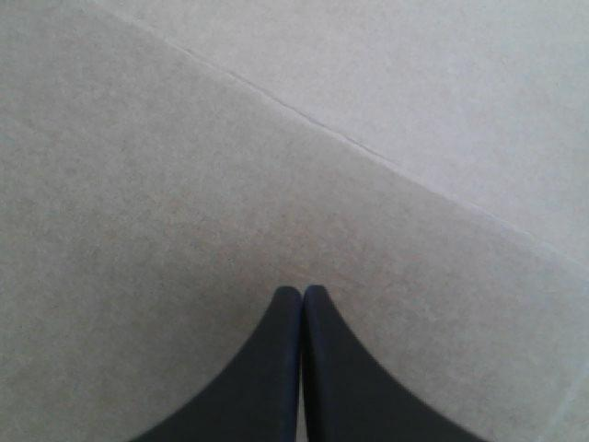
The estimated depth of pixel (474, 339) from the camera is 16.0 cm.
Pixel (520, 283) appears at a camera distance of 15.8 cm.
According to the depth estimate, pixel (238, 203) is 16.6 cm from the camera.
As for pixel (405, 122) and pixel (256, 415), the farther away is pixel (405, 122).
